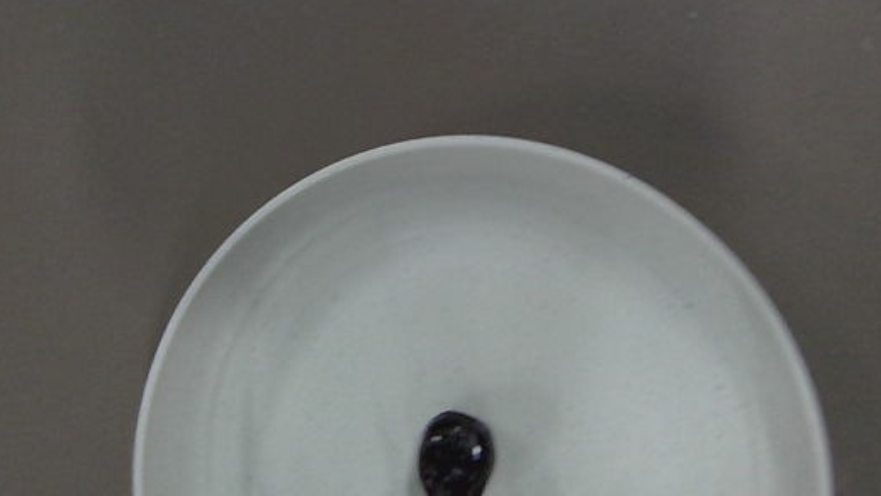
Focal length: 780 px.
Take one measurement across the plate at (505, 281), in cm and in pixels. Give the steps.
True span ≈ 18.3 cm
Edge pixels: (155, 356), (798, 356)
Span in the image = 798 - 155 = 643 px
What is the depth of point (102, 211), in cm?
27.4
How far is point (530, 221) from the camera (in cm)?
24.3
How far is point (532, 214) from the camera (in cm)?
24.2
